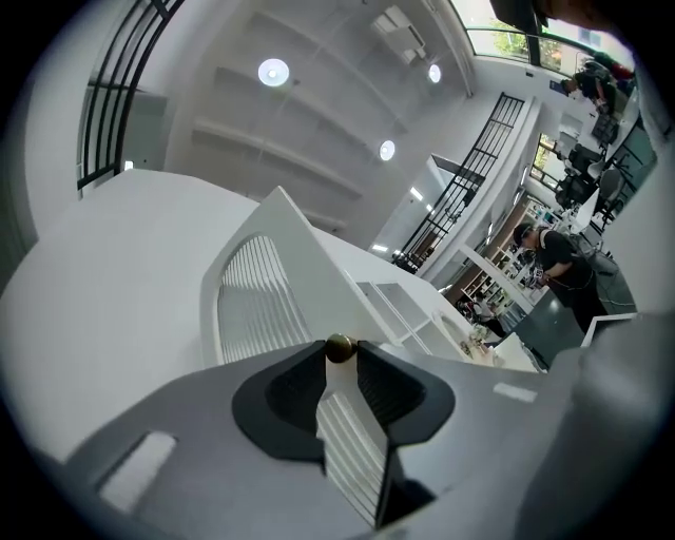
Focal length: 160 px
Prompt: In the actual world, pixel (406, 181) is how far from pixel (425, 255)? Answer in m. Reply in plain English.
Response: approx 2.48 meters

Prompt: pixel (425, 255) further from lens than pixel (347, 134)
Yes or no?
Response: yes

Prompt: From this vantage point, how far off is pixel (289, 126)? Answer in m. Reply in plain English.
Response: I'd say 2.79 meters.

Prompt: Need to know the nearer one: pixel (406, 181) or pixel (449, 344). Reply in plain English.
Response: That would be pixel (449, 344).

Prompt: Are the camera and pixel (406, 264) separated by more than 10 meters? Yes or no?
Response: no

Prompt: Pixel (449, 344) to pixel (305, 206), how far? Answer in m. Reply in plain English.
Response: approx 4.58 meters

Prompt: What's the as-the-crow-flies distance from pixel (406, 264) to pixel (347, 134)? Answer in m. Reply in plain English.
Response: I get 3.86 meters.

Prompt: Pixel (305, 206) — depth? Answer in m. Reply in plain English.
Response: About 4.40 meters.

